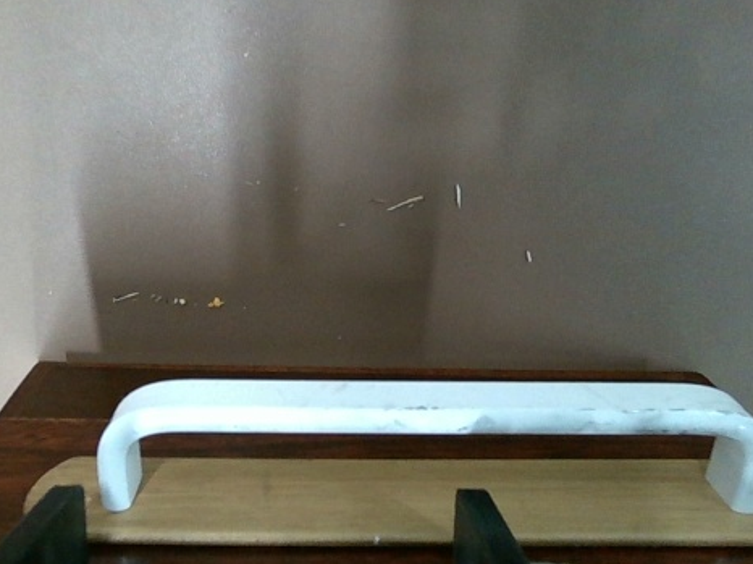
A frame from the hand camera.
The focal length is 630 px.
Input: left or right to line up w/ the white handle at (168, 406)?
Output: left
